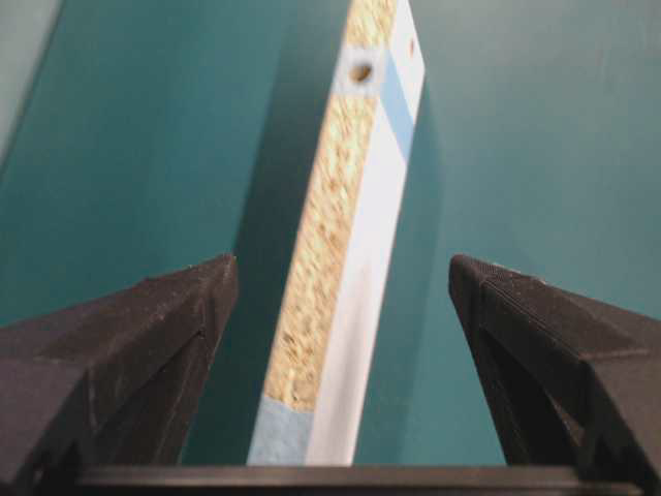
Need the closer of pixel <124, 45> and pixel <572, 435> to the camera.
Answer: pixel <572, 435>
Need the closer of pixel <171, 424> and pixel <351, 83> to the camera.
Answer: pixel <171, 424>
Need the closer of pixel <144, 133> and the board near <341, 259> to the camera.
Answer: the board near <341, 259>
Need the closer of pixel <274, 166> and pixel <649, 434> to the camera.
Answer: pixel <649, 434>
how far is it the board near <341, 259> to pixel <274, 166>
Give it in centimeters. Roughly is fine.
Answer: around 8 cm
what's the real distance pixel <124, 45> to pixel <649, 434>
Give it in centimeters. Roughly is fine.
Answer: around 27 cm
